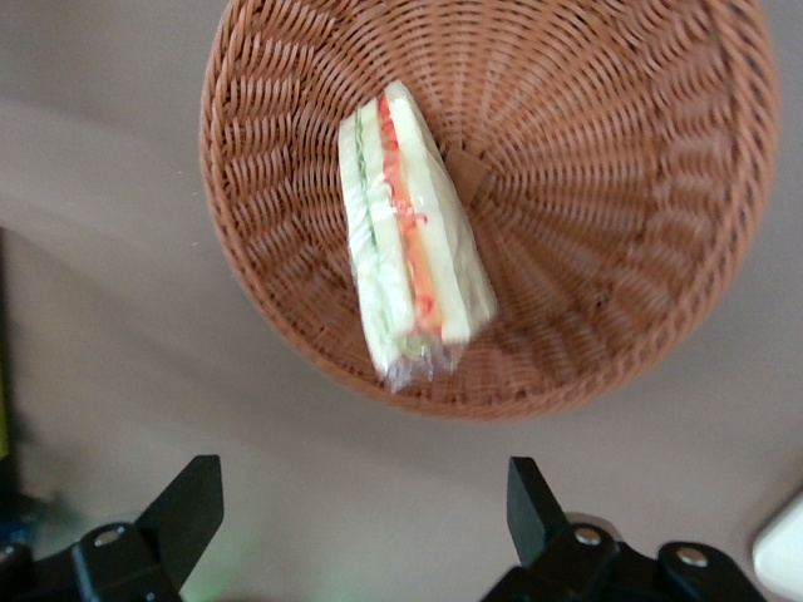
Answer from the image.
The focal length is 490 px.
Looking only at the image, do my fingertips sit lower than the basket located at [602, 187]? yep
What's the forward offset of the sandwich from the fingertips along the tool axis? 7.1 centimeters
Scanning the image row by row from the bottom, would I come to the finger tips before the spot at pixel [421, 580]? nope
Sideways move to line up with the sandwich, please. 1.4 centimeters to the right
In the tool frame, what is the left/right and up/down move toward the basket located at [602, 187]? 12.7 centimeters to the right, 10.1 centimeters up
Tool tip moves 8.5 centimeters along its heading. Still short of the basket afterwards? yep
